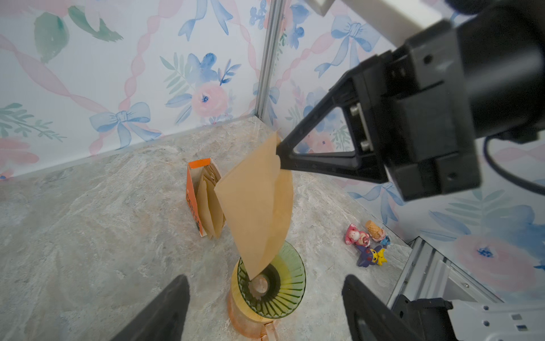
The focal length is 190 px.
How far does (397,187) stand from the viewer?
9.6cm

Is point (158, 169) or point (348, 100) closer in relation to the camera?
point (348, 100)

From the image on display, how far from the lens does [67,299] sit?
0.320 metres

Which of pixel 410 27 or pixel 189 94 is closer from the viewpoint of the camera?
pixel 410 27

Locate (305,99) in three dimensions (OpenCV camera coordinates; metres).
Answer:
(0.138, -0.257, 0.697)

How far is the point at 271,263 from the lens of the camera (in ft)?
1.058

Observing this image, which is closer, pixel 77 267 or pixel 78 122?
pixel 77 267

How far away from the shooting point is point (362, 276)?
452 millimetres

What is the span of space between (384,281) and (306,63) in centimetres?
63.9

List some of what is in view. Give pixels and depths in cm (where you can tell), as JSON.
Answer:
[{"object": "brown paper coffee filter", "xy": [256, 207], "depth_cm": 17.6}, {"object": "green glass dripper", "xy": [297, 280]}]

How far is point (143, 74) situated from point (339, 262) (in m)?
0.687

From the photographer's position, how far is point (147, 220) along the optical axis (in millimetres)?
436

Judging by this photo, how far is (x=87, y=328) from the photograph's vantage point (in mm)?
303

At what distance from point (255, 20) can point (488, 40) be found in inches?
28.12

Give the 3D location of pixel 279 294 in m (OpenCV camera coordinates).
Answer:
(0.017, 0.170, 0.290)

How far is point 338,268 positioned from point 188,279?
33.2 centimetres

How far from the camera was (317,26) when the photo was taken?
58.0 centimetres

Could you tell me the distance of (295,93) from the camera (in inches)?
28.44
